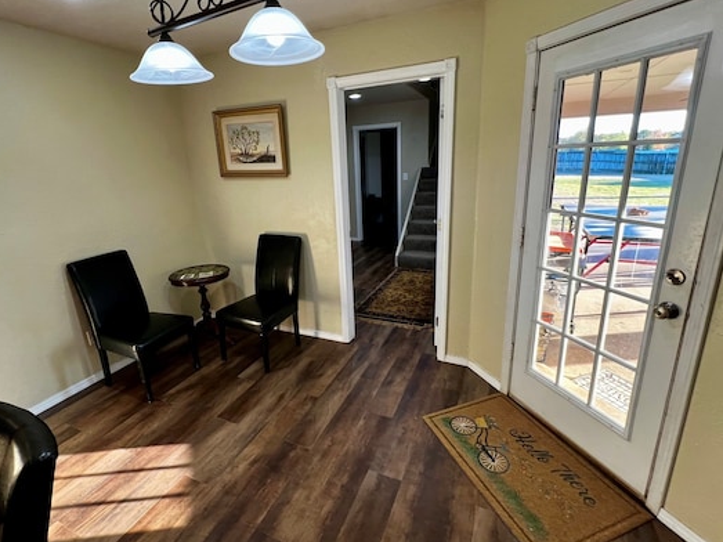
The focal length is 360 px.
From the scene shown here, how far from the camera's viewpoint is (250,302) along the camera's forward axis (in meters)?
2.76

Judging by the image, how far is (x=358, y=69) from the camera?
2.34 meters

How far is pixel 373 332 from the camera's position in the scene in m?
3.20

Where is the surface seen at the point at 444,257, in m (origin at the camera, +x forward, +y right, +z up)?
(2.50, 0.56, 0.10)

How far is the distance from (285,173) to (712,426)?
2.66m

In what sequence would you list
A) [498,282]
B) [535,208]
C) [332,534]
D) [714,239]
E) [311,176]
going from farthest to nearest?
[311,176], [498,282], [535,208], [332,534], [714,239]

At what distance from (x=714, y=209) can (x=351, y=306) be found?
220 cm

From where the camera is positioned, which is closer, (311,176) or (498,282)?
(498,282)

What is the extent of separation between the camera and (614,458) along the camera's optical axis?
172 centimetres

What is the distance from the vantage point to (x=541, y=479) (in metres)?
1.74

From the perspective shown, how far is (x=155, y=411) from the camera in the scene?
7.31ft

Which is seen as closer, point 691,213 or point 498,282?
point 691,213

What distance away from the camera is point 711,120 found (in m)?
1.22

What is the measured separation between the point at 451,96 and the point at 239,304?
2.05 m

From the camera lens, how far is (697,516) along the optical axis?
1.45 metres

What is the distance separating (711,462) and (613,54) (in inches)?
62.2

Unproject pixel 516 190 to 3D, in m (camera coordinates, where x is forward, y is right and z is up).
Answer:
(2.01, 0.85, 0.45)

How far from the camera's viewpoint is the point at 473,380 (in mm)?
2499

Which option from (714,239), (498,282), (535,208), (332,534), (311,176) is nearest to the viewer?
(714,239)

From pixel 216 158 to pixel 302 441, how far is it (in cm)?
233

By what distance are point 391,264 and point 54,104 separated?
3927 mm

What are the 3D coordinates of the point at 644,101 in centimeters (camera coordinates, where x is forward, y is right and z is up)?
(140, 108, 65)
